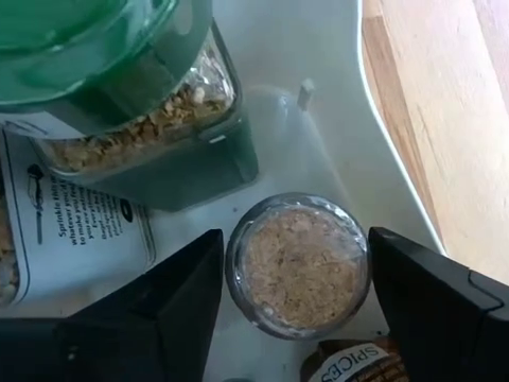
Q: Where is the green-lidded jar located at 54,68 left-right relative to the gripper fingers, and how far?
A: Left: 3.7 cm
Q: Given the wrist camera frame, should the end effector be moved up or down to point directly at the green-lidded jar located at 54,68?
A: Up
